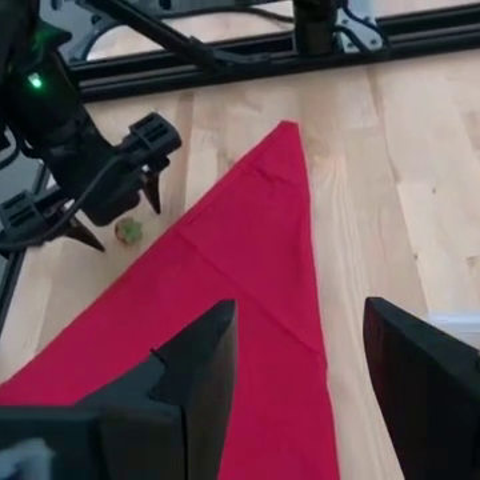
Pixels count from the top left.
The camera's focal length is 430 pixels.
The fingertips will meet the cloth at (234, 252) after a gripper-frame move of 3.6 cm left, 10.9 cm down and 31.4 cm forward.
